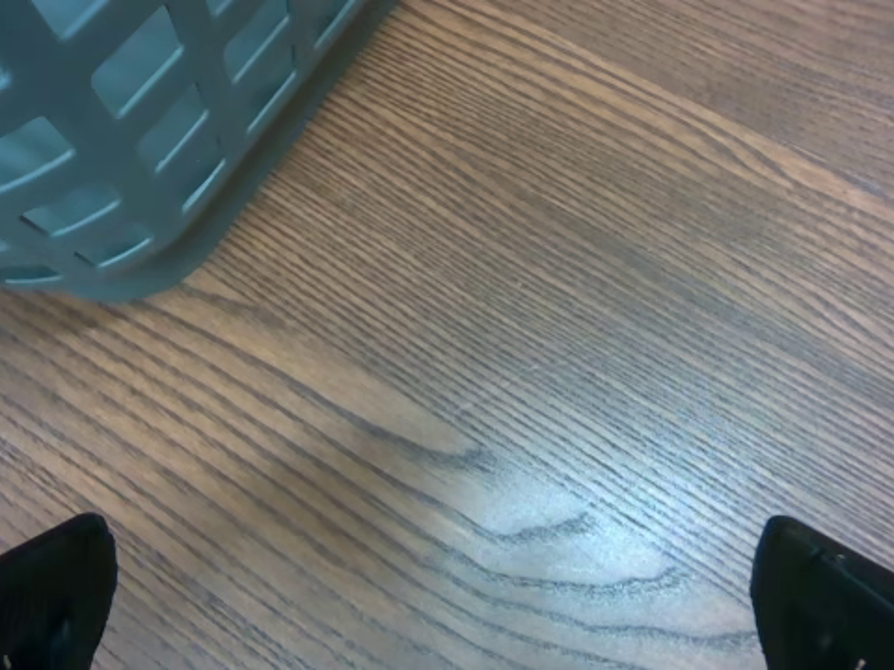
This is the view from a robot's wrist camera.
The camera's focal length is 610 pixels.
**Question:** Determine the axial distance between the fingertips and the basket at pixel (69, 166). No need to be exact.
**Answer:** Roughly 5 cm

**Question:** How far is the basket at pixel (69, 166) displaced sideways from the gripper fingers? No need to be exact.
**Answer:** Left: 7 cm

